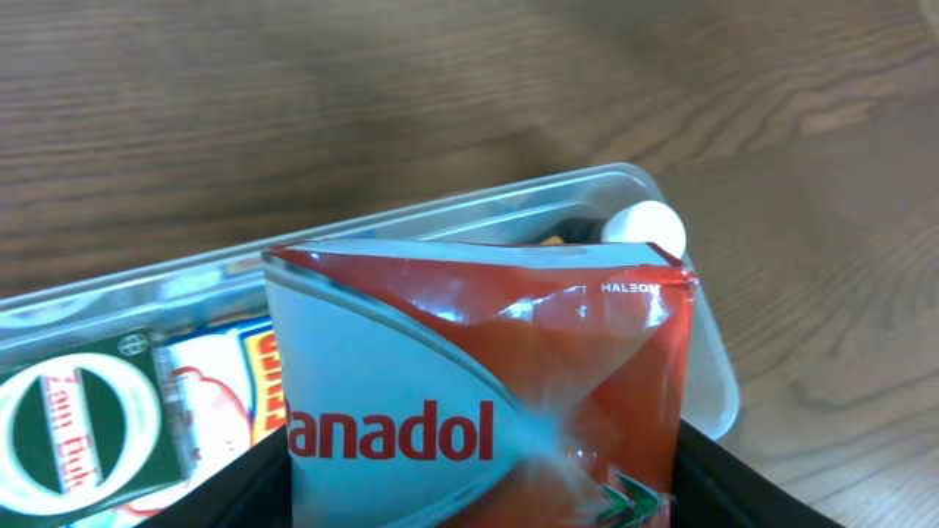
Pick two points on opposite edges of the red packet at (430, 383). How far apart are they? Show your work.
Real span: about 5.9 cm
Edges: (283, 383), (682, 384)
Apparent span = sqrt((682 - 283)^2 + (384 - 383)^2) = 399 px
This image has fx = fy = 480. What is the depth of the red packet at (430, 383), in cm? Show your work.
Depth = focal length * real span / apparent span = 480 * 5.9 / 399 = 7.1 cm
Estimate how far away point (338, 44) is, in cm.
30.4
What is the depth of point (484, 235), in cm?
23.5
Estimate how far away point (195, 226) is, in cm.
25.3
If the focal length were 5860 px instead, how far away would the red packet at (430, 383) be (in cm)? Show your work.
Depth = focal length * real span / apparent span = 5860 * 5.9 / 399 = 86.7 cm
